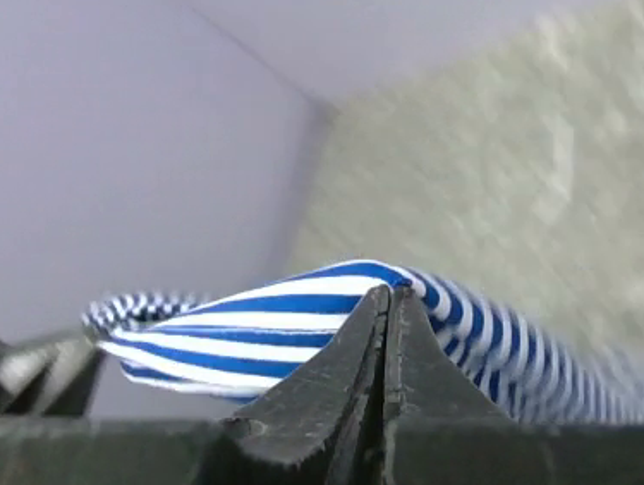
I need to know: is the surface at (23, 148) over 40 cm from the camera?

yes

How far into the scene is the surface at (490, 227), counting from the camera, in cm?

74.2 cm

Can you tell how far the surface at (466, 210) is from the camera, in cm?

78.2 cm

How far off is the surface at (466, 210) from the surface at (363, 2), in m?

0.329 m

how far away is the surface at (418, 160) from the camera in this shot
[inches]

35.0 in

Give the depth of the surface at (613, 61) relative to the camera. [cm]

70.4 cm

